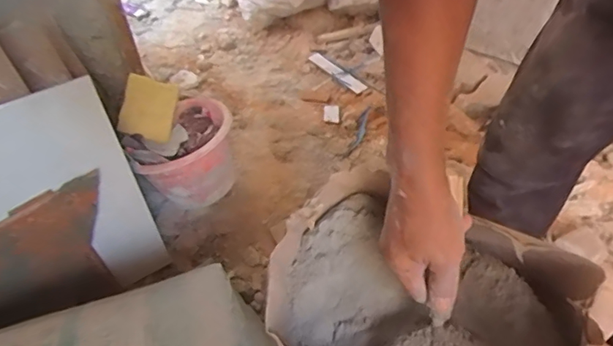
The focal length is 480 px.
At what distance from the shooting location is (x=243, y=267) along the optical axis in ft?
3.09

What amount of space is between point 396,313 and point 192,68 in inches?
46.26

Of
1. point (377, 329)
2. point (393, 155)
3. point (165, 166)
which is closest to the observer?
point (393, 155)

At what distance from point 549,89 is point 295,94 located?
92.0cm

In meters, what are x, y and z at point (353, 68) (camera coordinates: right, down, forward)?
(0.141, -0.310, 1.440)

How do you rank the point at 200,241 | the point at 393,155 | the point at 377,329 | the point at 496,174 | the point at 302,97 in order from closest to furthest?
the point at 393,155 < the point at 377,329 < the point at 496,174 < the point at 200,241 < the point at 302,97

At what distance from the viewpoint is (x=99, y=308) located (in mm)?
568

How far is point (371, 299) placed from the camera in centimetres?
53.8

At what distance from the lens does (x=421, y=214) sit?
408 mm

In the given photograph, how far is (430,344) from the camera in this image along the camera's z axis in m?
0.45

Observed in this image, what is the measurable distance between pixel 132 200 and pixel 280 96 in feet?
2.07

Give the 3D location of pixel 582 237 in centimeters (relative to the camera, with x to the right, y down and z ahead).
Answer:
(58.6, 13.6, 102.7)

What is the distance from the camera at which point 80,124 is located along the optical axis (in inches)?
32.16

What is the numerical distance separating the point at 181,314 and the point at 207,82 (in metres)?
1.01

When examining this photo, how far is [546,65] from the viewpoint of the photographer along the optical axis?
0.54 m

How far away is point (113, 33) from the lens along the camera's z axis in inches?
41.49

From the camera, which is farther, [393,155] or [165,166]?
[165,166]

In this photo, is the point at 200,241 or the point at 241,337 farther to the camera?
the point at 200,241

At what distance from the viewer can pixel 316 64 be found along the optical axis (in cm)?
147.3

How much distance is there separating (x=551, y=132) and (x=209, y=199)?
2.237 feet

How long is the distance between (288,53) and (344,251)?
1100 millimetres

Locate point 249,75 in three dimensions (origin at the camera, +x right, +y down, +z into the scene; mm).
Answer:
(-173, -298, 1477)

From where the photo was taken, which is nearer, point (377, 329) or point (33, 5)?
point (377, 329)
